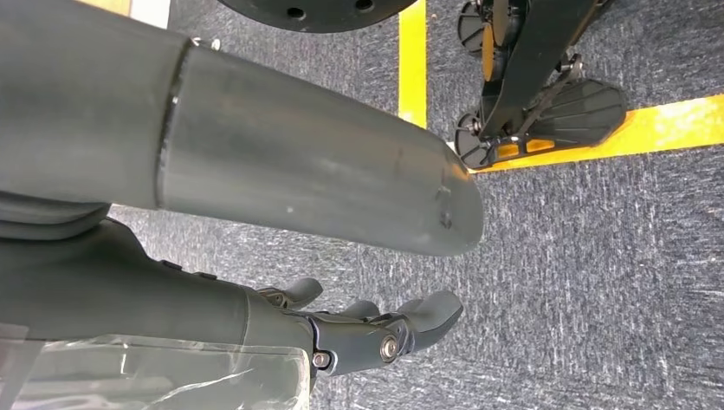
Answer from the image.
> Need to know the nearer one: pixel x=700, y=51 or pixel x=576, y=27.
Pixel x=576, y=27.
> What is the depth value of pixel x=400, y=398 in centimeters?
~83 centimeters.
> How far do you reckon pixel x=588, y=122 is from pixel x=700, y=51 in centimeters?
~18 centimeters.
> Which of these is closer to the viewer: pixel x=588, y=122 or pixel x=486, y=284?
Pixel x=588, y=122.
